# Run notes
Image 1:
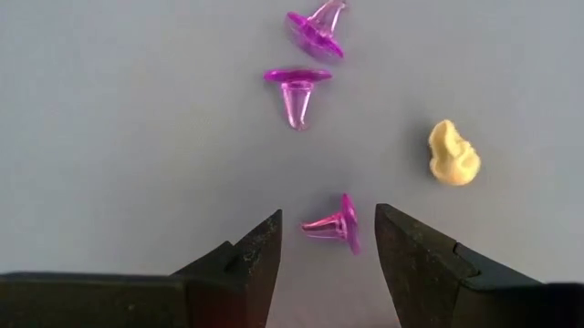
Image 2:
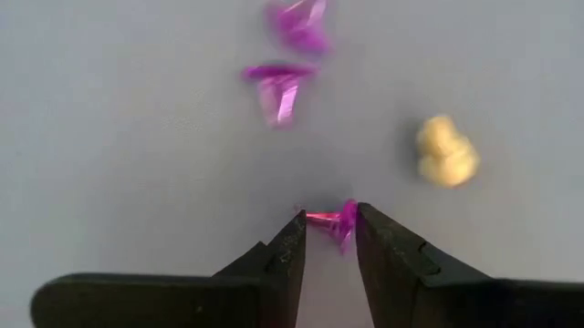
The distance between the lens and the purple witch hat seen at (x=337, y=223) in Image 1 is 11.2 cm.
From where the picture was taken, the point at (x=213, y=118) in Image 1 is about 10.6 cm away.
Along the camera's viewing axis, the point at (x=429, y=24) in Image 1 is 11.1 cm out.
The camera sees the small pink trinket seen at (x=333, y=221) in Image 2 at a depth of 10.9 cm.
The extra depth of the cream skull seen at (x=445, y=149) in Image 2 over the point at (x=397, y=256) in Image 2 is 3.2 cm.
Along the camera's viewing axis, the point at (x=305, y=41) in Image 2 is 10.0 cm out.
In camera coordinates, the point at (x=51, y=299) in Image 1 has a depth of 3.6 cm.
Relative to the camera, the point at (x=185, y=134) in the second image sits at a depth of 10.2 cm.
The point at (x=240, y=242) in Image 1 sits 7.3 cm from the camera.
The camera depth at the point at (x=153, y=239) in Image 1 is 10.9 cm.
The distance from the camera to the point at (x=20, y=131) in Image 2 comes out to 9.6 cm.
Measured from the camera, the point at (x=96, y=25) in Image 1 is 9.8 cm away.
